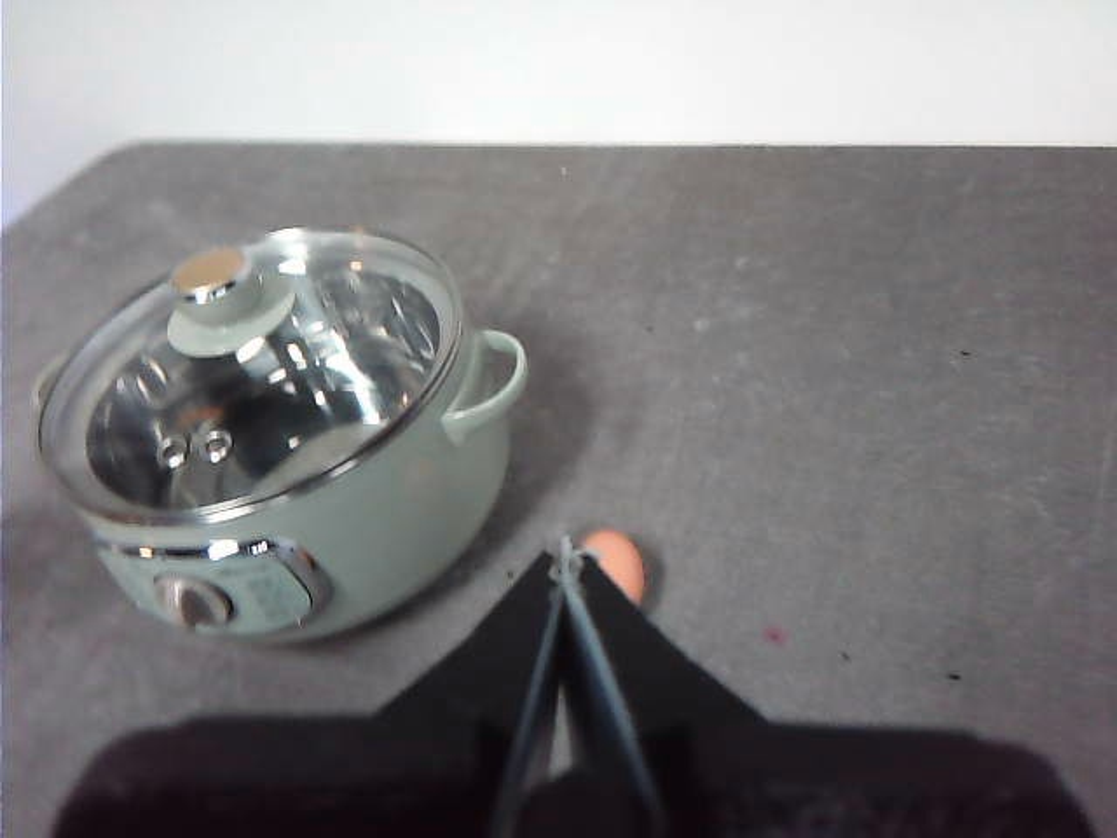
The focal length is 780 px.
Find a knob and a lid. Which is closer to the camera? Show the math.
Knob: pixel (192, 603), depth ≈ 39.1 cm
Lid: pixel (234, 388), depth ≈ 51.6 cm
Comparison: 39.1 < 51.6
Closer: knob
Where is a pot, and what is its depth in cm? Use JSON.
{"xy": [273, 440], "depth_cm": 53.1}
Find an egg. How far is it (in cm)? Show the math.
Position in the image: (618, 557)
Edges: (596, 531), (645, 588)
Apparent size = √((645 - 596)² + (588 - 531)²) = 75 px
True size ≈ 4.2 cm
Distance = focal length × true size / apparent size = 780 × 4.2 / 75 = 43.7 cm
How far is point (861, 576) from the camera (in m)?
0.440
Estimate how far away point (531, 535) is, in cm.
49.5
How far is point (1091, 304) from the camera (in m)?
0.552
